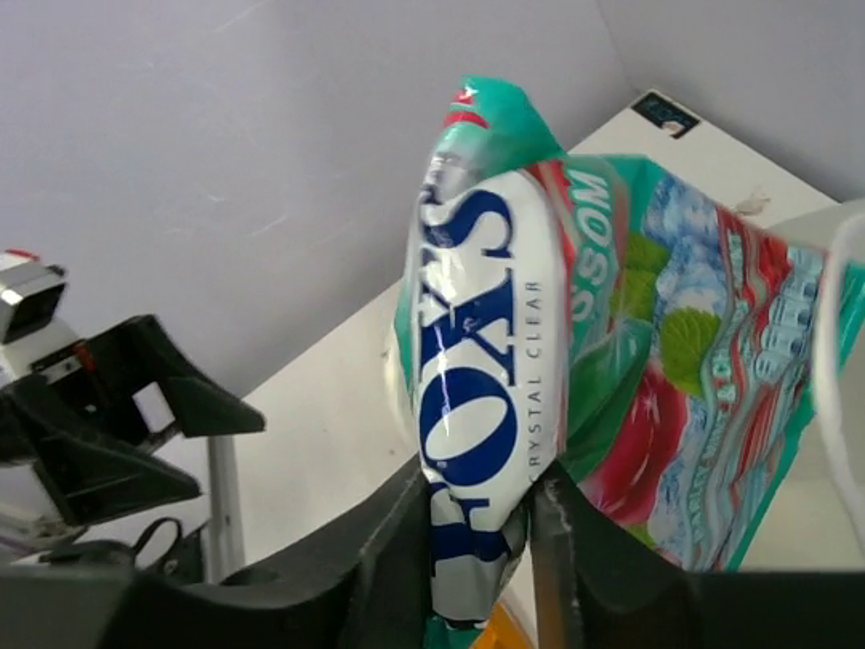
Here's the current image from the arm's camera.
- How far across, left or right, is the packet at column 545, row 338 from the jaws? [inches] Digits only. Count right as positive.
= 0.5
